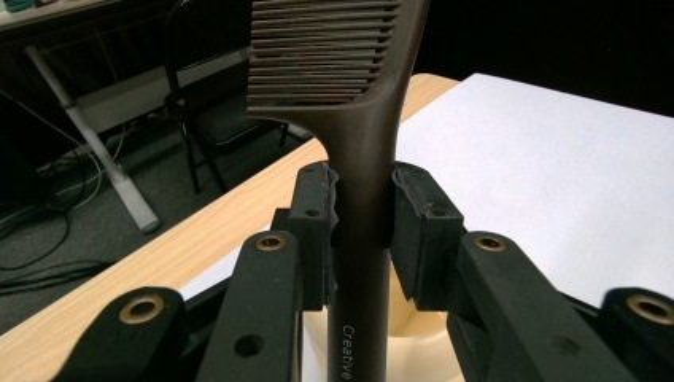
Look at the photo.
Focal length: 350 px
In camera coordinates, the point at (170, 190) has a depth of 55.5 inches.
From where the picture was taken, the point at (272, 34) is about 4.0 inches away.
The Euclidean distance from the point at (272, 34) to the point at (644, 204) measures 14.5 inches.
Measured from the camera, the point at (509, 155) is 14.9 inches away.
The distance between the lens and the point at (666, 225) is 11.4 inches.
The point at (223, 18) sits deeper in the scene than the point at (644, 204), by 18.5 inches.
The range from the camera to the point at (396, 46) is 3.8 inches.
